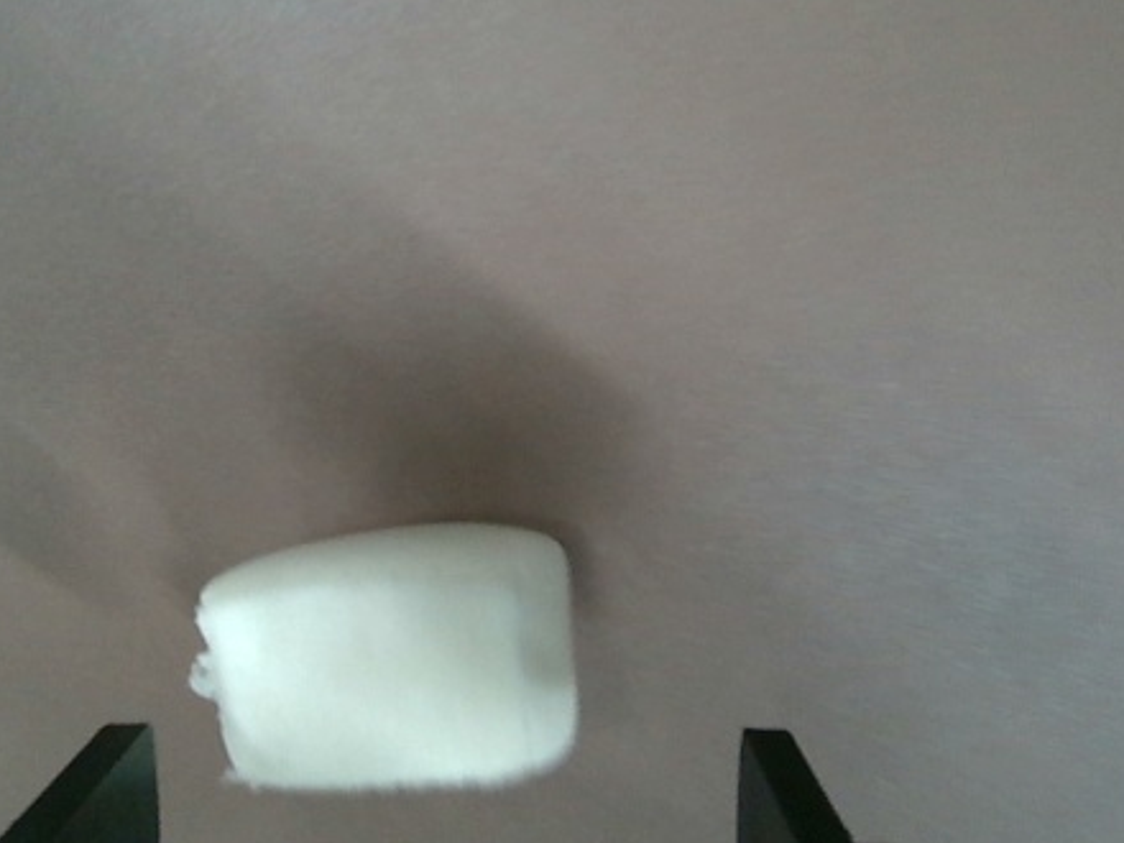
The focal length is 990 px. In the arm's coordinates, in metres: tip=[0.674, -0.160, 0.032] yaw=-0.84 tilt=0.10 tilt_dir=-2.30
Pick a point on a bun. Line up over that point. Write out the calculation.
Bun: pixel (392, 655)
Spot straight below the gripper: (448, 764)
Error right in the image ≈ -0.009 m
Error up in the image ≈ 0.020 m
Image right, in the arm's axes = (cos(yaw), sin(yaw)) = (cos(-0.84), sin(-0.84)) = (0.667, -0.745)
Image up, in the arm's axes = (-sin(yaw), cos(yaw)) = (0.745, 0.667)
Move = error right × image right + error up × image up = -0.009 × (0.667, -0.745) + 0.020 × (0.745, 0.667) = (0.009, 0.020) m
Goal = tip + move = (0.674, -0.160) + (0.009, 0.020) = (0.683, -0.140) m
Distance to move = √(0.009² + 0.020²) = 0.022 m
Already lined up (within 0.02 m)? 0.022 ≥ 0.02, so no
